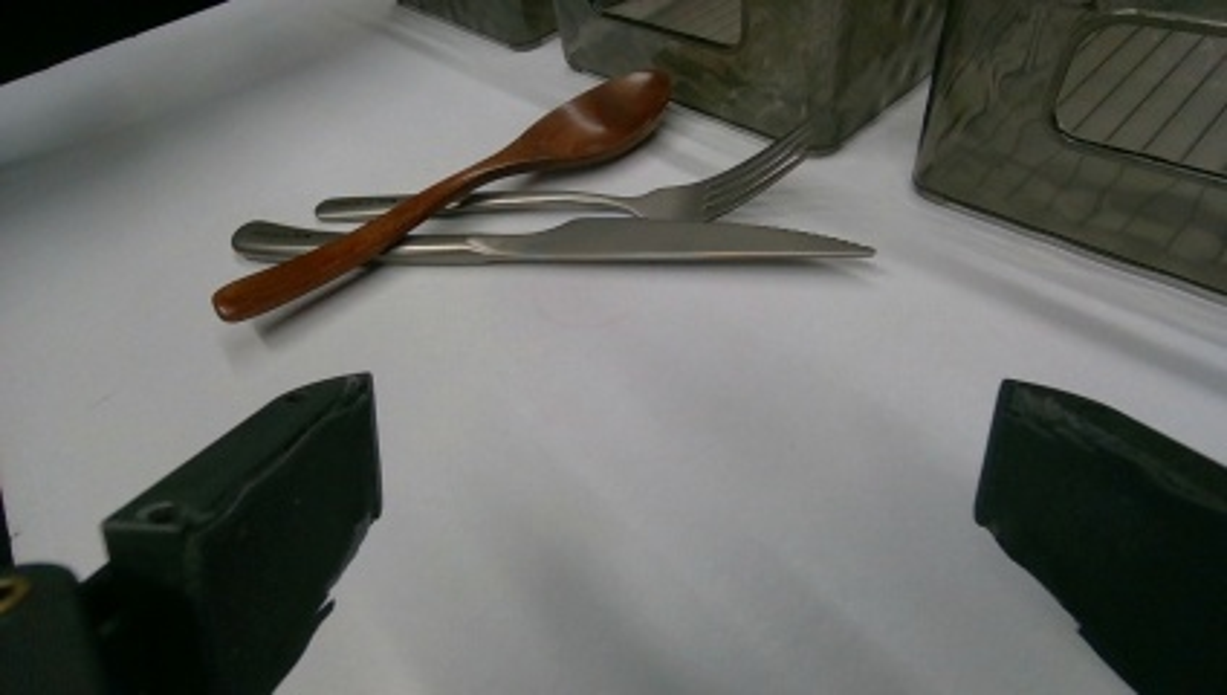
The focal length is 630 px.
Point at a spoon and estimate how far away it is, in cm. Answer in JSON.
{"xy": [606, 120], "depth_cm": 23.4}
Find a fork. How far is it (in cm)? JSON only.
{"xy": [695, 201], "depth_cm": 21.2}
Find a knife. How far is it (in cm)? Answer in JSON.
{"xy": [588, 238], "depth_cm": 20.6}
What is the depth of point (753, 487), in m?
0.143
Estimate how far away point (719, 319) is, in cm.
17.9
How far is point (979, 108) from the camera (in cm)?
17.1
